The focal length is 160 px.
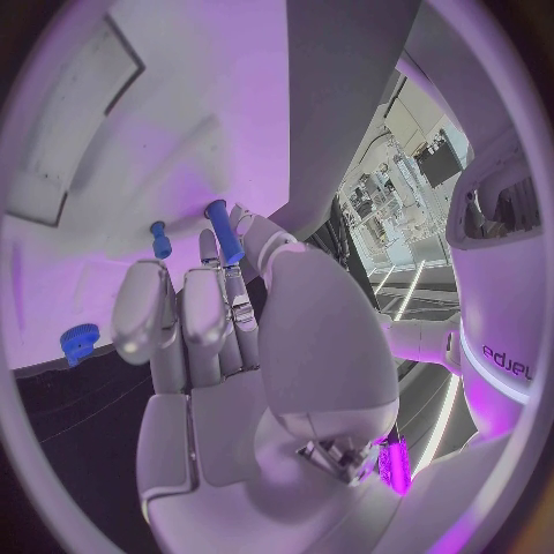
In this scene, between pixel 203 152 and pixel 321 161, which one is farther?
pixel 321 161

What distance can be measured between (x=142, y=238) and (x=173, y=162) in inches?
2.30

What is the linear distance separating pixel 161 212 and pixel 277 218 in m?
0.194

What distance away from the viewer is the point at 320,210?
0.394m

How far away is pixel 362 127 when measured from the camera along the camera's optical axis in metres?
0.154

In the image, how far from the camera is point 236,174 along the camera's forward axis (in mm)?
116

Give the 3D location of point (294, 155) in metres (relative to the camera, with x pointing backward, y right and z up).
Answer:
(-0.140, 0.024, 0.099)

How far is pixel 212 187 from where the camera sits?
11.1 centimetres

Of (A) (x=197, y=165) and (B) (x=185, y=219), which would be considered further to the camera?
(B) (x=185, y=219)

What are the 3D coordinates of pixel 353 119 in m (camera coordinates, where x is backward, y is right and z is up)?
(-0.132, 0.096, 0.147)

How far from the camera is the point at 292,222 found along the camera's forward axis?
12.91 inches

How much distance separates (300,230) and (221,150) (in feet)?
1.236

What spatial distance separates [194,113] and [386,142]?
2.524 m

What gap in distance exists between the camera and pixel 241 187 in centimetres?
13.4

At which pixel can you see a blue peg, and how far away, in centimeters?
(222, 231), 12.0 centimeters

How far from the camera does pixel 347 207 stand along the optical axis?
284.2cm

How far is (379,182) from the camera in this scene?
8.338ft

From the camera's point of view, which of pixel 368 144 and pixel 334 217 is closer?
pixel 334 217
